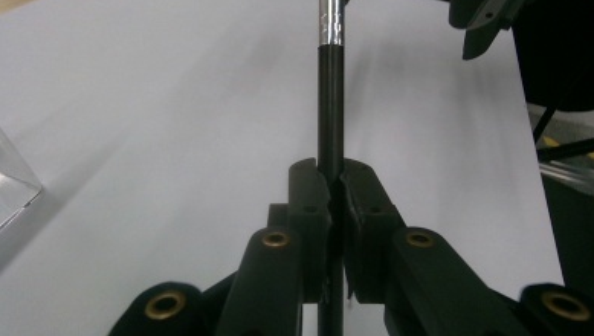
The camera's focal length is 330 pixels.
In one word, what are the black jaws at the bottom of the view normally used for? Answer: Gripping
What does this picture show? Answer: Your black gripper jaws are closed around a thin black rod with a silver band above a white surface, with part of a clear object at the left edge and another dark mechanical part at the top right.
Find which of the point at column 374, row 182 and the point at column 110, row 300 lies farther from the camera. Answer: the point at column 110, row 300
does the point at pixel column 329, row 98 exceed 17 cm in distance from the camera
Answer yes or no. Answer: no
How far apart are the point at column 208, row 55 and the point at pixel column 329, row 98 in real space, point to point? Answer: 24.1 cm
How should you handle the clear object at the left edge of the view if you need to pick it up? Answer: Gently, by its sides
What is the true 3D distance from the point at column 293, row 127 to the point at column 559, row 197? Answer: 31.8 cm
